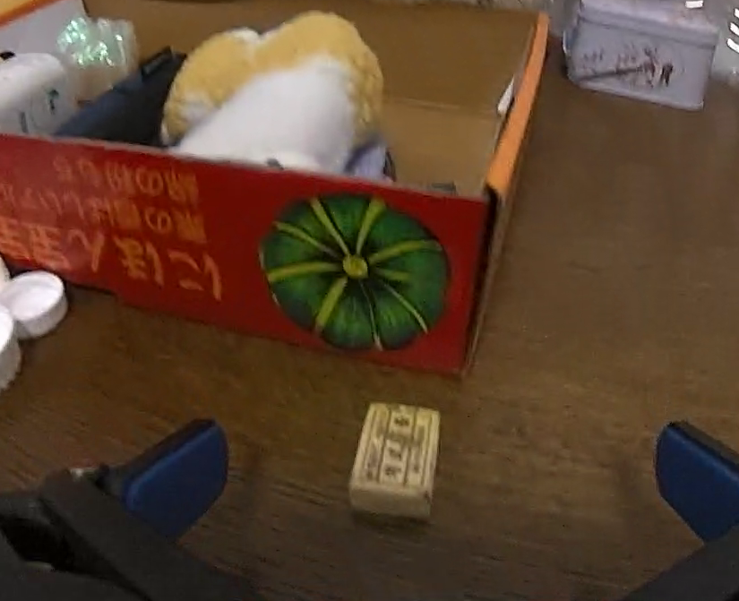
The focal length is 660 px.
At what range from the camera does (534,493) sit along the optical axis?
186 millimetres

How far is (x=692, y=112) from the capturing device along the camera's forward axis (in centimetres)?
43.4

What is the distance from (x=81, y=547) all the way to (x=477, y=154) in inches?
12.43

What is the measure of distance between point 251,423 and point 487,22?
0.887 feet

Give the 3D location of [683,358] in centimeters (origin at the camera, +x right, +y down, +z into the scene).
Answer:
(11.7, 2.3, 23.0)

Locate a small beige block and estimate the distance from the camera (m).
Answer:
[393,460], 0.181 m

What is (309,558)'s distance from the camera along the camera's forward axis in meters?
0.17

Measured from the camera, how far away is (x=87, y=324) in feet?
0.78

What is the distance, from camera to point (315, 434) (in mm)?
203

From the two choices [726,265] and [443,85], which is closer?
[726,265]

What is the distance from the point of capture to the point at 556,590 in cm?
16.0

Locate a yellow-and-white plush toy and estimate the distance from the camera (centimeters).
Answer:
(272, 90), 23.3 centimeters

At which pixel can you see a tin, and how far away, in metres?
[639,53], 0.425 metres

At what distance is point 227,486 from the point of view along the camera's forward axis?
18.8cm

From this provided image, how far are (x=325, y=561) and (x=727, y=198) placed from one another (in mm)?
295

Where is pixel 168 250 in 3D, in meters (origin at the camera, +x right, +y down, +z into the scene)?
(-0.068, -0.016, 0.219)

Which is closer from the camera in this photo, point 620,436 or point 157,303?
point 620,436

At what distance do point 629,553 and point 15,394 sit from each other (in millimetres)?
205

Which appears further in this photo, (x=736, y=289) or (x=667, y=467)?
(x=736, y=289)

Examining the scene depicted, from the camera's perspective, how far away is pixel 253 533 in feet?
0.58

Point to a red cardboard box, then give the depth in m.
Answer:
(156, 213), 0.211 m
